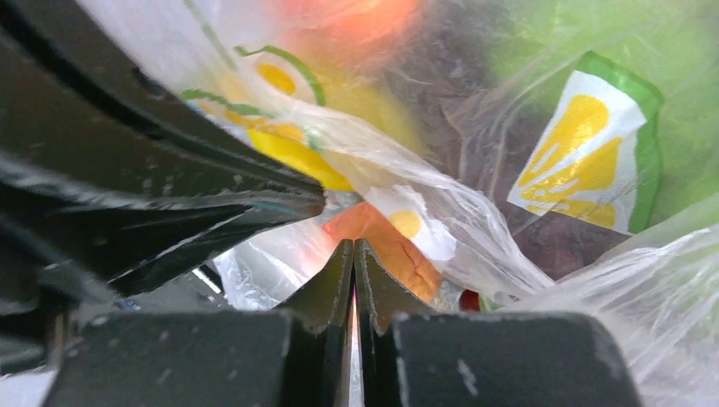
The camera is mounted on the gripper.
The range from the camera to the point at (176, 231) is 11 centimeters.
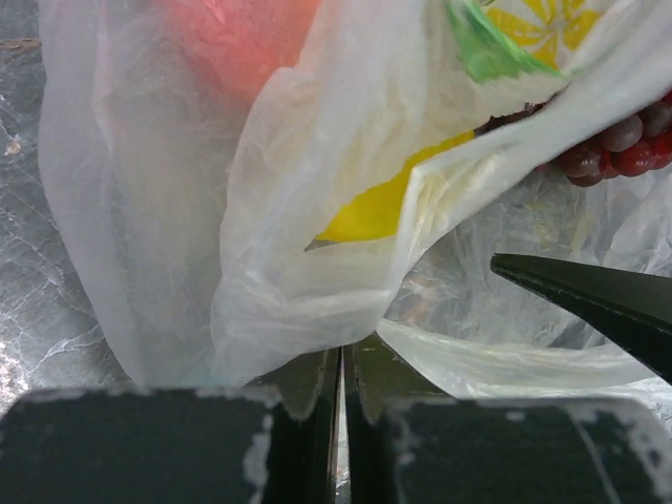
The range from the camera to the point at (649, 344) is 12 centimeters.
